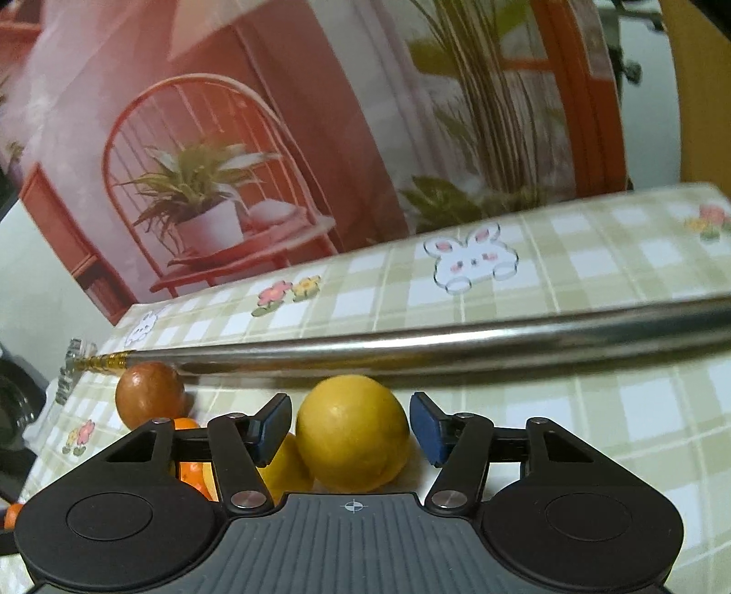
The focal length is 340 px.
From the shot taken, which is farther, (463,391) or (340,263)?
(340,263)

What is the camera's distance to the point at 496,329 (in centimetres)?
17.0

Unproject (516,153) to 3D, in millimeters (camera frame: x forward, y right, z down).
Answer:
(406, 239, -237)

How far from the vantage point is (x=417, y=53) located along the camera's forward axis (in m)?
0.34

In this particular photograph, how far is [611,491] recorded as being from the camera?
4.8 centimetres

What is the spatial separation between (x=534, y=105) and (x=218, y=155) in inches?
18.91

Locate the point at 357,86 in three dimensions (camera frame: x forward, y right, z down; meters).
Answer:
(0.386, 0.011, -0.314)

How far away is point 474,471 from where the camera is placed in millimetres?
67

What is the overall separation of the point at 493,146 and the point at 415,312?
329 mm

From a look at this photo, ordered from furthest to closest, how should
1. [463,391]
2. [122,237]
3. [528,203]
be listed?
[122,237] → [528,203] → [463,391]

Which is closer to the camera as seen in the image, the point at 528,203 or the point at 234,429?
the point at 234,429

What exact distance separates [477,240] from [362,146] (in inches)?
10.30

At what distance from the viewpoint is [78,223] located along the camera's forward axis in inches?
22.72

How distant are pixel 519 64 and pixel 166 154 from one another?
1.842 feet

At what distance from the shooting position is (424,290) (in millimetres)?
262

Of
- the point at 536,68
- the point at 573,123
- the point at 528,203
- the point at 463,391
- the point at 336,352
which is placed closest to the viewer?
the point at 463,391

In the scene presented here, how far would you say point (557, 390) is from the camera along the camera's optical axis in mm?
156

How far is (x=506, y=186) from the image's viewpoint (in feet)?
1.47

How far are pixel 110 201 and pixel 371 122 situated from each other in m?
0.53

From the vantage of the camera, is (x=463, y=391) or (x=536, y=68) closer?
(x=463, y=391)

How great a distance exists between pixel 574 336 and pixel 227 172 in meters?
0.53

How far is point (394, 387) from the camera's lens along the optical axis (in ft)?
0.67

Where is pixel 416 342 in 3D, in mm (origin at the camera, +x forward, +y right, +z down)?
(189, 37, 14)
